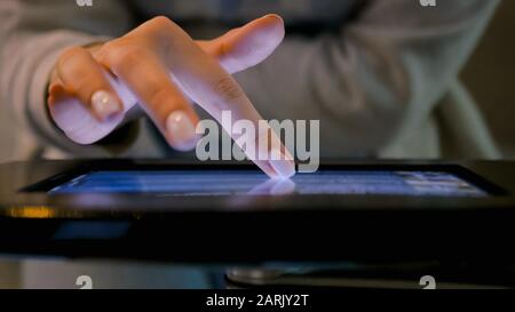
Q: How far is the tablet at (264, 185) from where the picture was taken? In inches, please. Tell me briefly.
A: Roughly 15.1 inches.
